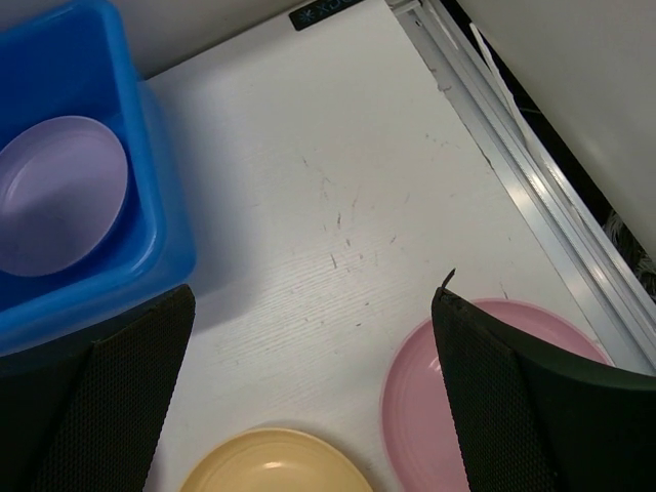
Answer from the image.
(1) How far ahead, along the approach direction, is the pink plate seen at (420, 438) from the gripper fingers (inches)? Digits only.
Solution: 0.6
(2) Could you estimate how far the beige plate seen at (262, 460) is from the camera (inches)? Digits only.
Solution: 14.3
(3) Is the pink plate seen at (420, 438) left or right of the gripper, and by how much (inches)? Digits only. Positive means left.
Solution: -3.5
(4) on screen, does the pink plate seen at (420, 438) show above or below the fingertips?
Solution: below
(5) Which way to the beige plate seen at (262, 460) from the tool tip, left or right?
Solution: left
